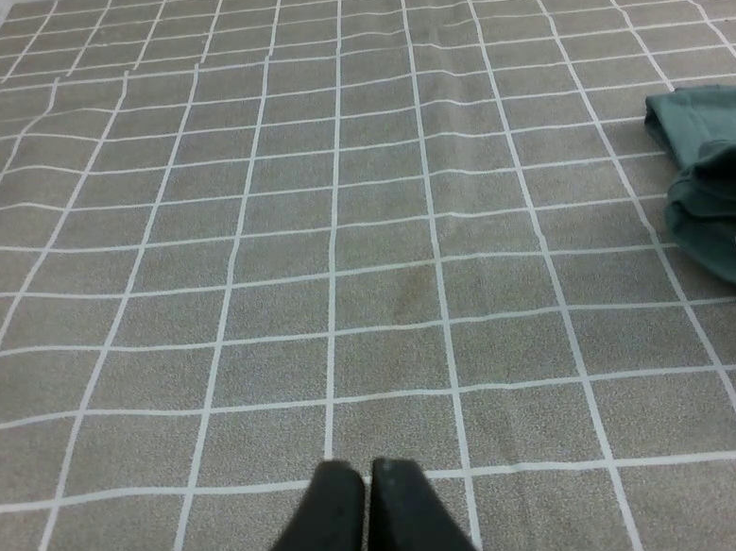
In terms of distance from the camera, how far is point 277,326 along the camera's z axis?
0.360 metres

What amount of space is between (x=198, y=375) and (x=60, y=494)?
0.069 metres

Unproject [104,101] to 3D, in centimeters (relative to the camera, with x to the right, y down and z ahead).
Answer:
(-17.3, -11.5, 56.4)

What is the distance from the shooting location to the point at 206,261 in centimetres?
40.4

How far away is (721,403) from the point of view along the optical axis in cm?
30.1

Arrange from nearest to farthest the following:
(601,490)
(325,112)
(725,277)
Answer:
1. (601,490)
2. (725,277)
3. (325,112)

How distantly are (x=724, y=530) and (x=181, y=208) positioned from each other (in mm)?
299

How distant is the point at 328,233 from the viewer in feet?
1.351

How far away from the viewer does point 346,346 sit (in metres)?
0.346

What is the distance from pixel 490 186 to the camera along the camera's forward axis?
432 mm

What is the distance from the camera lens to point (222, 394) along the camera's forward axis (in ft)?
1.084

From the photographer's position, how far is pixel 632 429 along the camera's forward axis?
0.297 metres

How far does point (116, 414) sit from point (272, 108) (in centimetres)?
26.1

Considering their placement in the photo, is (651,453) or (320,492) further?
(651,453)

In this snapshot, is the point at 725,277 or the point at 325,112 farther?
the point at 325,112

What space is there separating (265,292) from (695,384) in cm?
18.1

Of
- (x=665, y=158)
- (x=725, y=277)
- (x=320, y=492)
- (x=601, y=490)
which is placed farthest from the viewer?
(x=665, y=158)

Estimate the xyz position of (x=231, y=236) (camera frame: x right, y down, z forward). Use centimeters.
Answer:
(-6.7, -1.9, 41.9)

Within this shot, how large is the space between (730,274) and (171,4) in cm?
52.9

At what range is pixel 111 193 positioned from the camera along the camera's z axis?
1.533ft

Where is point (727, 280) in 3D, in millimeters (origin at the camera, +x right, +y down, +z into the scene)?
(148, 2, 357)

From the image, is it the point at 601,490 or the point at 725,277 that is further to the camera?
the point at 725,277

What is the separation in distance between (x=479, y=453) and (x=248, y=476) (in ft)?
0.266
